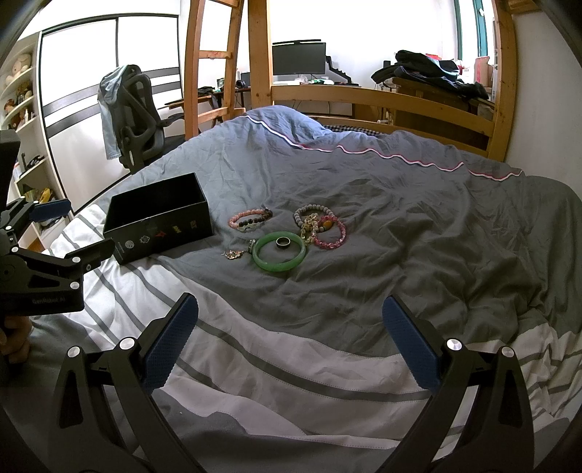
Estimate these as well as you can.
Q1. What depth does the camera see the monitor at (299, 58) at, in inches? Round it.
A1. 60in

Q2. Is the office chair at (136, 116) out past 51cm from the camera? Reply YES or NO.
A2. YES

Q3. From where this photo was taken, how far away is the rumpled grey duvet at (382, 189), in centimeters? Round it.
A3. 38cm

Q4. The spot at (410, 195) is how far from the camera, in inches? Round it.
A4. 15in

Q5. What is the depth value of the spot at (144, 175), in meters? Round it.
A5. 0.43m

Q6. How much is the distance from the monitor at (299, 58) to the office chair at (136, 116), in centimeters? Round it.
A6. 140cm

